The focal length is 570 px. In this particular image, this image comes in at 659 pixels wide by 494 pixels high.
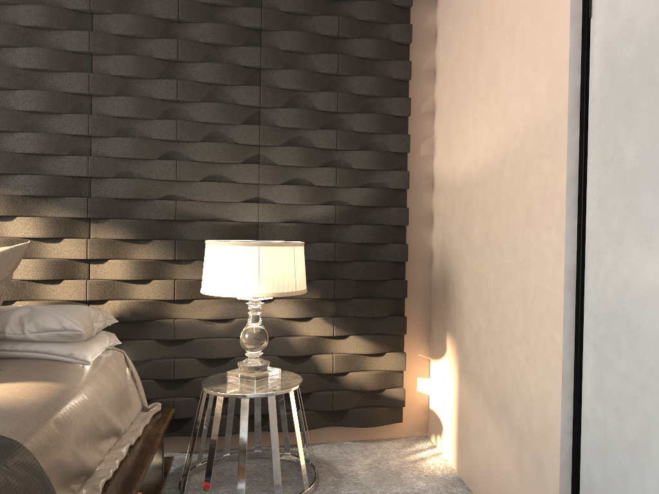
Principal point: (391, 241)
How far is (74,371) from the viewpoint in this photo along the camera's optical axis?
221cm

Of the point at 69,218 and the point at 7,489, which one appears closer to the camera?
the point at 7,489

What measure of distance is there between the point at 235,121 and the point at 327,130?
47cm

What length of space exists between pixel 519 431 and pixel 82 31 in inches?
105

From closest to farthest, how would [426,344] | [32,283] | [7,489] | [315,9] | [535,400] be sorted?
[7,489], [535,400], [32,283], [315,9], [426,344]

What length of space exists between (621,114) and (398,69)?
1709mm

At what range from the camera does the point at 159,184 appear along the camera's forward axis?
2.82 meters

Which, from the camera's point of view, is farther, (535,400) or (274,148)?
(274,148)

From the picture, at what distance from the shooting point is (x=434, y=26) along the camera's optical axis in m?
3.20

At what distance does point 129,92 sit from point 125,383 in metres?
1.39

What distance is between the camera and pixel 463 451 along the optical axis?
2.66 m

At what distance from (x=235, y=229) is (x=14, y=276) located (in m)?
1.03

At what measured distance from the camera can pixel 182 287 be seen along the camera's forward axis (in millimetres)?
2829

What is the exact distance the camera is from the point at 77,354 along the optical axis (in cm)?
230

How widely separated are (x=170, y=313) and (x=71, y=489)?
1130mm

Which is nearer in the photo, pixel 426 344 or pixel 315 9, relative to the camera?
pixel 315 9

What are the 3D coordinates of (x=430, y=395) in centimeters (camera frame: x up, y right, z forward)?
(-87, 22, 320)

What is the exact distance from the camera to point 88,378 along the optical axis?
2.19 metres

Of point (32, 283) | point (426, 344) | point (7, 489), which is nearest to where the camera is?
point (7, 489)

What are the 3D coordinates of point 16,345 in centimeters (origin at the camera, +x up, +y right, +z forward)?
(-42, -150, 227)

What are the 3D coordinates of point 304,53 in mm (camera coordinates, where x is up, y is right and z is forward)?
(989, -457, 2981)

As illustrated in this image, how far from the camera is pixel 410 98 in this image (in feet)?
10.1

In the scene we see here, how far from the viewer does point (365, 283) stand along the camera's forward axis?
3.08 metres
